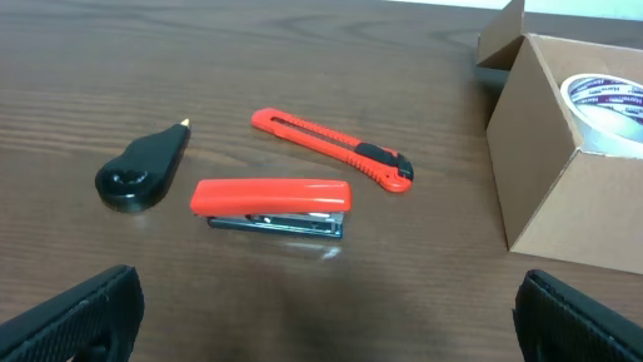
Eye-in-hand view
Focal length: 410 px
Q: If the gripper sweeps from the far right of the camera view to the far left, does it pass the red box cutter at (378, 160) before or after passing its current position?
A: Before
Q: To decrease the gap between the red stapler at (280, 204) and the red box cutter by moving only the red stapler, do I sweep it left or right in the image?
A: Right
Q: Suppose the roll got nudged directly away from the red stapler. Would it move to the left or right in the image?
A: Right
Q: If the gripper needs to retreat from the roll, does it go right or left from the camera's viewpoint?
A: Left
